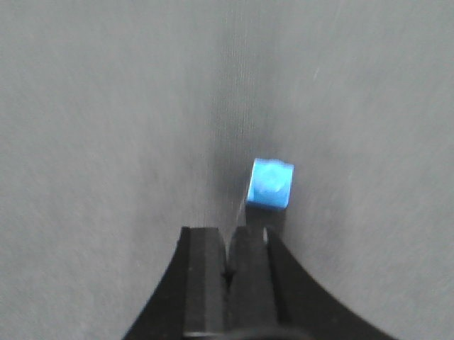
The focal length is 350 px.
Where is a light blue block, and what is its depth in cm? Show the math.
Location: (270, 184)
Edges: (251, 180), (290, 187)
Apparent size = sqrt((290 - 251)^2 + (187 - 180)^2) = 40 px
Physical size: about 3.3 cm
Depth = focal length * physical size / apparent size = 350 * 3.3 / 40 = 28.9 cm
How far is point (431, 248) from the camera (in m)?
0.293
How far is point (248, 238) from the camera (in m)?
0.112
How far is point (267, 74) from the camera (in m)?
0.342
